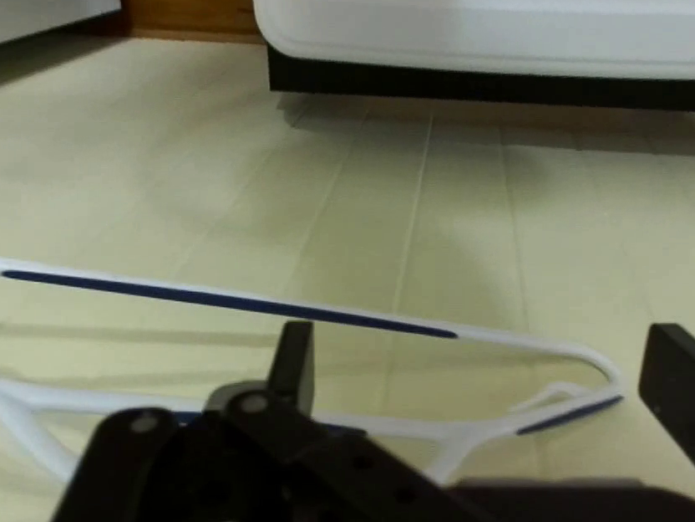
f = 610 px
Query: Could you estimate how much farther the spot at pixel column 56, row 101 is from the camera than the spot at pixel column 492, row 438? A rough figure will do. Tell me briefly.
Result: Estimated 50 centimeters.
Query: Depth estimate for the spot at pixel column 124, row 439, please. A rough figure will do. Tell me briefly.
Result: 10 centimeters.
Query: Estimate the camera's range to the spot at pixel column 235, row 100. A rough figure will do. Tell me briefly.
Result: That's 84 centimeters.
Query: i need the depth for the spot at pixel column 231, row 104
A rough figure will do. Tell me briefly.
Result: Maybe 83 centimeters.
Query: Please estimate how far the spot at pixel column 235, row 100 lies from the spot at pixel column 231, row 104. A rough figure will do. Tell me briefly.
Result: Looks like 2 centimeters.
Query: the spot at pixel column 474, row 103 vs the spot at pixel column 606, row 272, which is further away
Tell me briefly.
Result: The spot at pixel column 474, row 103 sits farther back.
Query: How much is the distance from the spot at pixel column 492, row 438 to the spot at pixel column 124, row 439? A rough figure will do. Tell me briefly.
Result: I get 26 centimeters.
